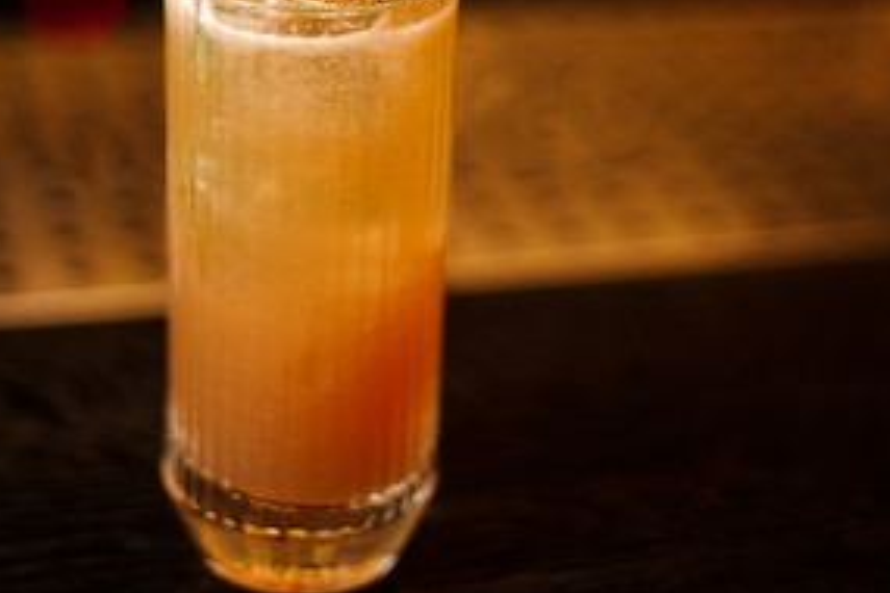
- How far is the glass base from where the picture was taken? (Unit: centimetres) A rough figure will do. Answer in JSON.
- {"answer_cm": 73}
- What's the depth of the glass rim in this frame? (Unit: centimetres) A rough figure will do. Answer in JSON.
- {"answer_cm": 70}
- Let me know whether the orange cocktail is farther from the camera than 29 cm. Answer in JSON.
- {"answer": true}
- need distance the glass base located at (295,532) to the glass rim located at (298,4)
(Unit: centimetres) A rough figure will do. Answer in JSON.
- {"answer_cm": 12}
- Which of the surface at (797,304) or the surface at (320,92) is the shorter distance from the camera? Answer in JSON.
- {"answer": "surface at (320,92)"}
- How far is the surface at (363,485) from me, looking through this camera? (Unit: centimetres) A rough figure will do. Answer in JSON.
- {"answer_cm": 73}
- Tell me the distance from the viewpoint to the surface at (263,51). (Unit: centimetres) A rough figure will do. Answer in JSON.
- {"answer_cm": 70}
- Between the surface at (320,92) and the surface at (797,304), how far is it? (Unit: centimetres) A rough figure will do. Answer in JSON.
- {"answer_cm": 21}
